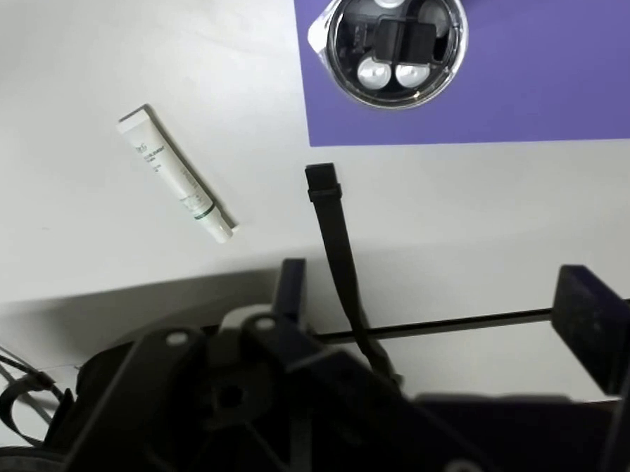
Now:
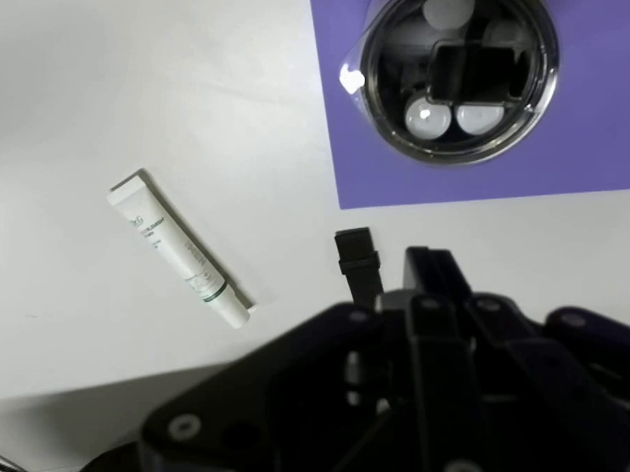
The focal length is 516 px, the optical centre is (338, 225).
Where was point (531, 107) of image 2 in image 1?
[447, 69]
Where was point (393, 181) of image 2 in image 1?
[353, 124]
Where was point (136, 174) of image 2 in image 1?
[142, 108]
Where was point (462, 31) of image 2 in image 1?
[400, 9]
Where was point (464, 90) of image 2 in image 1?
[402, 53]
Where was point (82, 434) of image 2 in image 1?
[83, 335]
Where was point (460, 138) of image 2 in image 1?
[396, 90]
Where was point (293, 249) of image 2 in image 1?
[270, 178]
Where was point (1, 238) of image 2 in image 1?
[21, 159]
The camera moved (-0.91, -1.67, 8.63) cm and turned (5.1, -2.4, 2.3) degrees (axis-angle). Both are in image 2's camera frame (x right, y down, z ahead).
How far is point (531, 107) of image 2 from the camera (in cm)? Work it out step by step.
In image 1: (447, 69)
Lens distortion: small
Corrected for the turn = (447, 69) rotated by (-5.1, 2.4, -2.3) degrees = (462, 112)
Disparity in x = 462 - 531 = -69 px
Pixels from centre = 462 - 338 = 124 px
Depth = (focal length * move right - pixels from centre * move ahead) / disparity = (516 * (-0.91) - 124 * 8.63) / (-69) = (-469.56 - 1070.12) / (-69) = -1539.68 / (-69) = 22.3 cm
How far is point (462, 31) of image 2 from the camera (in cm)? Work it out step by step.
In image 1: (400, 9)
Lens distortion: small
Corrected for the turn = (400, 9) rotated by (-5.1, 2.4, -2.3) degrees = (412, 58)
Disparity in x = 412 - 462 = -50 px
Pixels from centre = 412 - 338 = 74 px
Depth = (focal length * move right - pixels from centre * move ahead) / disparity = (516 * (-0.91) - 74 * 8.63) / (-50) = (-469.56 - 638.62) / (-50) = -1108.18 / (-50) = 22.2 cm
